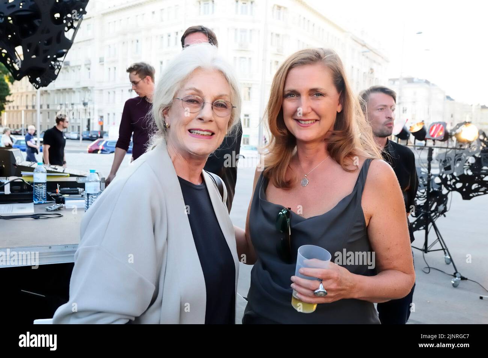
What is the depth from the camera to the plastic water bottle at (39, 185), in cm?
309.4
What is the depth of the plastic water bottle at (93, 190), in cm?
271.1
